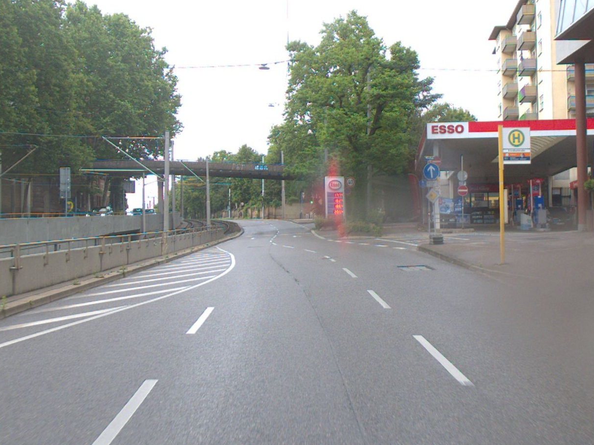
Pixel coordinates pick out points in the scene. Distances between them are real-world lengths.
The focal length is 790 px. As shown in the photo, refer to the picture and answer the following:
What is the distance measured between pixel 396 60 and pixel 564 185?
34.3m

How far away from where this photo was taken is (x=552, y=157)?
62.1m

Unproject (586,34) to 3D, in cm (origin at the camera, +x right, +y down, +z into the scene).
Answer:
(1020, -630, 2750)

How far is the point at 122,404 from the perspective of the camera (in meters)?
6.56

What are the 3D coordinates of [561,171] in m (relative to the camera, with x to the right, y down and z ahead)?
(25.28, -4.66, 74.83)

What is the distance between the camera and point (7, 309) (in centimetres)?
1218

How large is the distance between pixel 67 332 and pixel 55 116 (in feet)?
198

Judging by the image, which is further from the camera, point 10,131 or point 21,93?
point 21,93

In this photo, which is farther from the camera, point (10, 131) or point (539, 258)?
point (10, 131)

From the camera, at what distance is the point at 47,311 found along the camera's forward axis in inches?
504

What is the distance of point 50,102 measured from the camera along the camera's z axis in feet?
206

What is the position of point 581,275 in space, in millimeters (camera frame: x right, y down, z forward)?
(5996, 1058, 16489)

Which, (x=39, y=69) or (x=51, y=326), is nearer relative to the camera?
(x=51, y=326)

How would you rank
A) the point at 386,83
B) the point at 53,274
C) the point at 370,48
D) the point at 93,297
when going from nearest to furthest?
the point at 93,297
the point at 53,274
the point at 386,83
the point at 370,48

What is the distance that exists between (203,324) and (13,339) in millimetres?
2574

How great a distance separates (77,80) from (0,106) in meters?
23.3

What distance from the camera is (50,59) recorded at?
204 ft

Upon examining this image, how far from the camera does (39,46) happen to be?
191ft

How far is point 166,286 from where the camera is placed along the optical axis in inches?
682

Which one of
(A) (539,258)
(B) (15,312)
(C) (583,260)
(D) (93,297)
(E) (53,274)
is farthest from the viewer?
(A) (539,258)

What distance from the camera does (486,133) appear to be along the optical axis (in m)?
47.6

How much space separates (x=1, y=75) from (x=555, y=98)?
163 feet

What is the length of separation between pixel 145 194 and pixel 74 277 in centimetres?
5415
